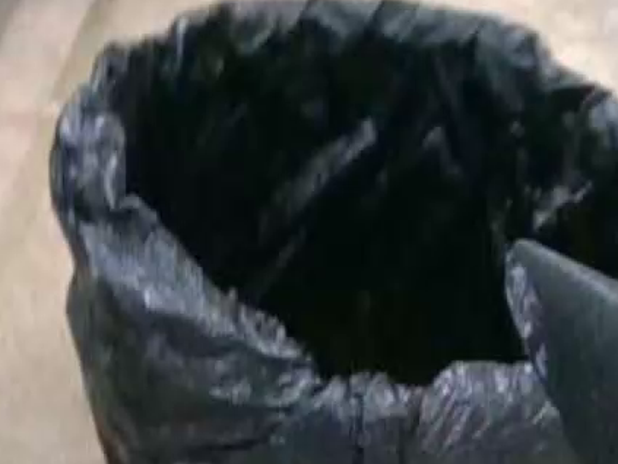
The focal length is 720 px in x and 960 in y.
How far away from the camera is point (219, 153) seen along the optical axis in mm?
420

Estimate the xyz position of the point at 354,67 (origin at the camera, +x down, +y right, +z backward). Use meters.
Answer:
(-0.070, 0.023, -0.420)

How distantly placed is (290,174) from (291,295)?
63mm

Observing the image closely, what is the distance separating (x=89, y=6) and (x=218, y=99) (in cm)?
77.7

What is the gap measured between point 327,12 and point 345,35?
0.046 feet

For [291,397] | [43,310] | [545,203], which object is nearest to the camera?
[291,397]

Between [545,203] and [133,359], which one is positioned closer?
[133,359]

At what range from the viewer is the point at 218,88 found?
0.401 metres

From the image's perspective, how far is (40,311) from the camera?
2.036 ft

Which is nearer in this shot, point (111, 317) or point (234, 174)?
point (111, 317)

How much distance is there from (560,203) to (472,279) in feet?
0.209

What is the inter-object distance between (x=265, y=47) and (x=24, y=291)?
1.167 ft

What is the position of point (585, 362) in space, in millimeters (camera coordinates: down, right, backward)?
(14, 38, -108)

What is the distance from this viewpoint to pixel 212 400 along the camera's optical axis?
230 mm

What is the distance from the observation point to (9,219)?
0.705 meters

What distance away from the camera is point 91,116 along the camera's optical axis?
0.300 meters

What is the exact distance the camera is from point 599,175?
0.370m

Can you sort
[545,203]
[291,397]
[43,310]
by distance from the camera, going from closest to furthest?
[291,397] → [545,203] → [43,310]

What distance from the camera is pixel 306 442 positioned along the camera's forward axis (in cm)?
22.9

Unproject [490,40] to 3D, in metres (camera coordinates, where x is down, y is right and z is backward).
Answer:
(-0.075, 0.091, -0.397)

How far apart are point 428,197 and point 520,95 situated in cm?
6.9

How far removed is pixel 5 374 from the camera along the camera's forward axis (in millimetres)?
564

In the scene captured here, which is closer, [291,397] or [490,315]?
[291,397]
